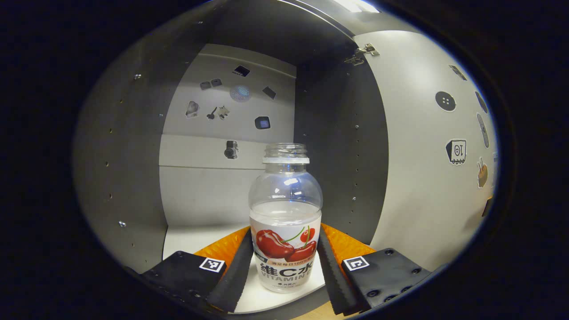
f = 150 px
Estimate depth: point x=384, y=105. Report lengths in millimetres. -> roughly 191 millimetres
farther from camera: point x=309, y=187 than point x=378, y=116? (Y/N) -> N
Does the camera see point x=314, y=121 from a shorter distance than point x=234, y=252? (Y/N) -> N
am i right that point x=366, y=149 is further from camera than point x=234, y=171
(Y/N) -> N
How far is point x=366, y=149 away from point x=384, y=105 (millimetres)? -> roughly 102 millimetres
